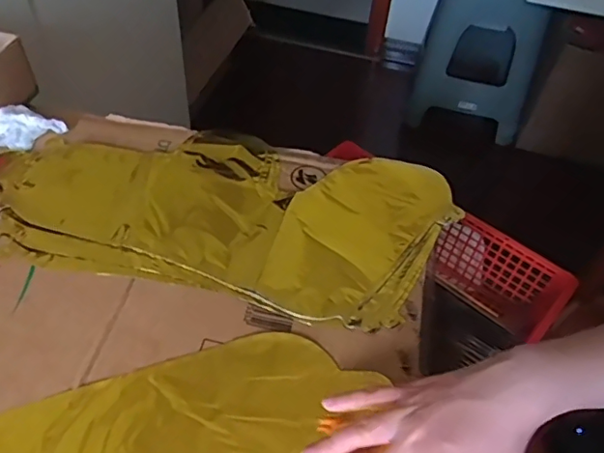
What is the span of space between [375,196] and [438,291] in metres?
0.286

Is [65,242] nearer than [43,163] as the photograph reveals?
Yes

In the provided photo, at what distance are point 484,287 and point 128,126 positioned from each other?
0.680 meters

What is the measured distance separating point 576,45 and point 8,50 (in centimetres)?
164.9

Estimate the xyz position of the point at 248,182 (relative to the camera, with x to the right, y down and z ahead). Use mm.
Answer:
(-53, -44, 547)

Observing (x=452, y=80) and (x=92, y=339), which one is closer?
(x=92, y=339)

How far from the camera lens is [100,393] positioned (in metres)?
0.391

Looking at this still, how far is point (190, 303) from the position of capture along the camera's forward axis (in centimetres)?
44.9

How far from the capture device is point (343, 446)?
0.356 meters

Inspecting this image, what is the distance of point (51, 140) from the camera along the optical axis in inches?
22.48

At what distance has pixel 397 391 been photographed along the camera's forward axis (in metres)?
0.377

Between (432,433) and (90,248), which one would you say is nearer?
(432,433)

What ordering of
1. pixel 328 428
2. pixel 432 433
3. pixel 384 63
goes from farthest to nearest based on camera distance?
pixel 384 63 > pixel 328 428 > pixel 432 433

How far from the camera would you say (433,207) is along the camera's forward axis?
0.552 m

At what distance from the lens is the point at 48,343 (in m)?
0.418

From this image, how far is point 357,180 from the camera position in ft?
1.829

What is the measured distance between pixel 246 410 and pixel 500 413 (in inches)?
6.92

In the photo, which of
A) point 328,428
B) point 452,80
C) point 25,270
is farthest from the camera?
point 452,80

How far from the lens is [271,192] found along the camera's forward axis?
538 mm

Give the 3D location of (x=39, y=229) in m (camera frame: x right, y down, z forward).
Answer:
(-0.239, 0.003, 0.492)

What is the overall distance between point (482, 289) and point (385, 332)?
1.940 ft

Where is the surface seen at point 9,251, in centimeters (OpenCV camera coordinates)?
(-25.8, 2.2, 47.5)

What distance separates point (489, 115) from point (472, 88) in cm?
14.2
